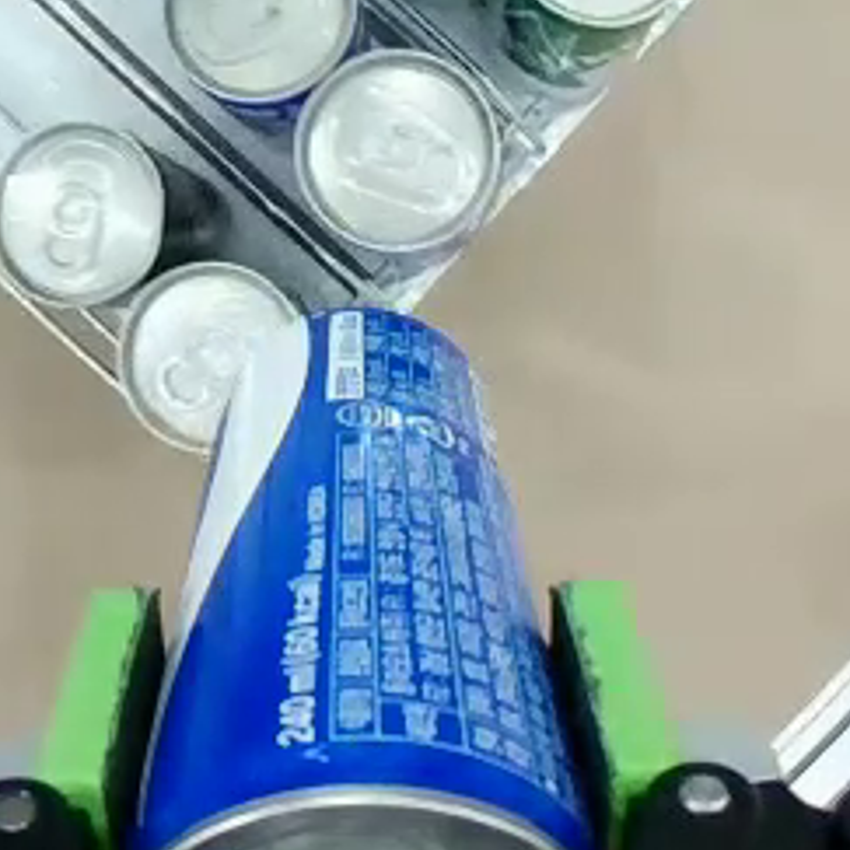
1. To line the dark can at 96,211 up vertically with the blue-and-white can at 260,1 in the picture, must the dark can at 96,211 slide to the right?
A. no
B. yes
B
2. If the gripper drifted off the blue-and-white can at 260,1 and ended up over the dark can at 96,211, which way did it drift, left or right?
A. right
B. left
B
